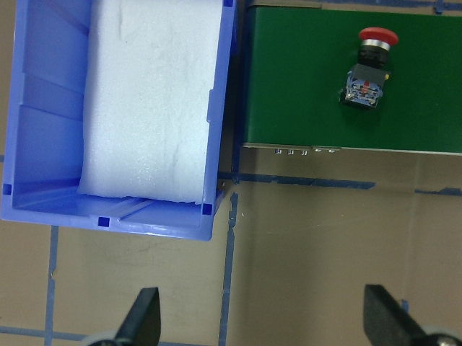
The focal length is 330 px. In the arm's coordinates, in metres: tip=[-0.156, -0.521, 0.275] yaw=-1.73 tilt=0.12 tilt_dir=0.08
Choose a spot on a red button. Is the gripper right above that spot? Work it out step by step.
Red button: pixel (380, 34)
Where the gripper would land: (250, 217)
Gap right in the image ~ 0.136 m
Gap up in the image ~ 0.198 m
Image right, in the arm's axes = (cos(yaw), sin(yaw)) = (cos(-1.73), sin(-1.73)) = (-0.159, -0.987)
Image up, in the arm's axes = (-sin(yaw), cos(yaw)) = (0.987, -0.159)
Move = gap right * image right + gap up * image up = 0.136 * (-0.159, -0.987) + 0.198 * (0.987, -0.159) = (0.174, -0.166) m
Goal = tip + move = (-0.156, -0.521) + (0.174, -0.166) = (0.018, -0.687) m
Distance to move = sqrt(0.174**2 + (-0.166)**2) = 0.240 m
Lined up (within 0.02 m)? 0.240 >= 0.02, so no
